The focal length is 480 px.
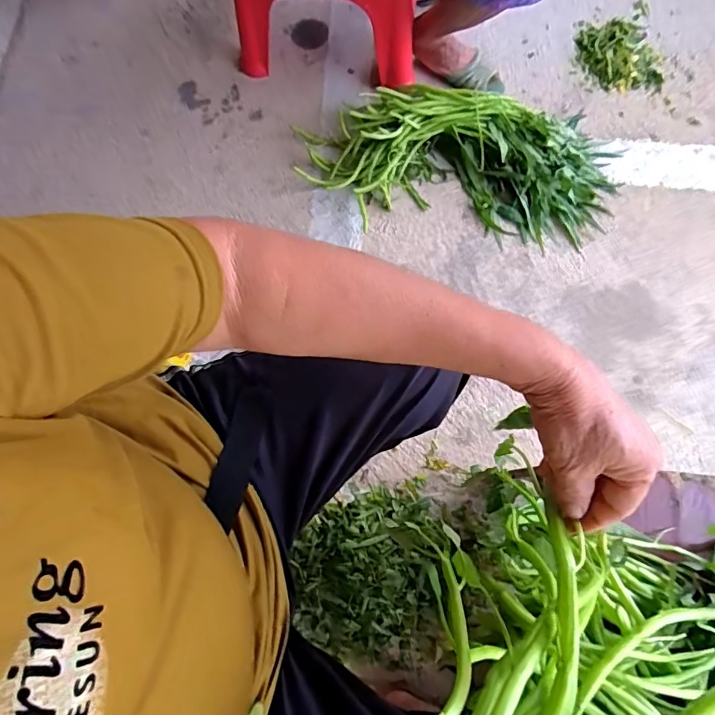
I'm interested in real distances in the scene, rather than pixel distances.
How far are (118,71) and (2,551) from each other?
4.413ft

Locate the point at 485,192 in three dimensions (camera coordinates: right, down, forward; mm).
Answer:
(281, -361, 1056)

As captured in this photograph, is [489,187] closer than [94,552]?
No

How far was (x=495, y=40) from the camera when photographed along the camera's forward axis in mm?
1199

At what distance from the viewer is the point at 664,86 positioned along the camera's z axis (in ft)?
3.804

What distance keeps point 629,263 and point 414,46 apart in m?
0.681

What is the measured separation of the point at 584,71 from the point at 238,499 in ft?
4.242

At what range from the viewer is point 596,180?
1.071 m

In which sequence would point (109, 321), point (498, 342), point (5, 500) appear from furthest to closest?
point (498, 342), point (109, 321), point (5, 500)

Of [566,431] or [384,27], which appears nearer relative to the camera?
[566,431]

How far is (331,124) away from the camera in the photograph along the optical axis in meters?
1.083

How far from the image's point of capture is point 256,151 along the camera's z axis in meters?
1.116

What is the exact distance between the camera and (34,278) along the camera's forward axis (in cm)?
19.7

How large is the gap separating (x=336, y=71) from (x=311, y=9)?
6.17 inches

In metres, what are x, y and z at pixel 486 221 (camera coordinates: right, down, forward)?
(0.279, -0.295, 1.041)

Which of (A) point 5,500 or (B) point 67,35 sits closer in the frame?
(A) point 5,500

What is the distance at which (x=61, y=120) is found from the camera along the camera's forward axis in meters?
1.127

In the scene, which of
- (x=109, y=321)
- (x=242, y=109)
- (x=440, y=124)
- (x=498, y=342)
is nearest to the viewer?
(x=109, y=321)

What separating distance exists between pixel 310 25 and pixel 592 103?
74.9 cm

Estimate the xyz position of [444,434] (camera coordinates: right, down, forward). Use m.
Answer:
(0.165, 0.147, 0.913)

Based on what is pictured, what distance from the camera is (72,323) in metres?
0.210

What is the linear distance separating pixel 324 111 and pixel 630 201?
0.714 meters

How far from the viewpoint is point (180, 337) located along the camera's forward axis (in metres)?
0.258
